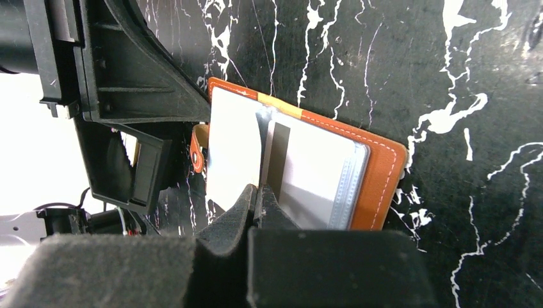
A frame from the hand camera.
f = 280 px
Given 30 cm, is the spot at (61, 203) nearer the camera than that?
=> No
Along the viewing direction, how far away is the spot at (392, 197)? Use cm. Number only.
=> 11.7
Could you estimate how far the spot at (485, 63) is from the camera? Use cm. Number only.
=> 9.0
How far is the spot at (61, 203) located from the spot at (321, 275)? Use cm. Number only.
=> 59.9
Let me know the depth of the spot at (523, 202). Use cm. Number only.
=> 8.7
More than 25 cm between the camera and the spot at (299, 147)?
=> No
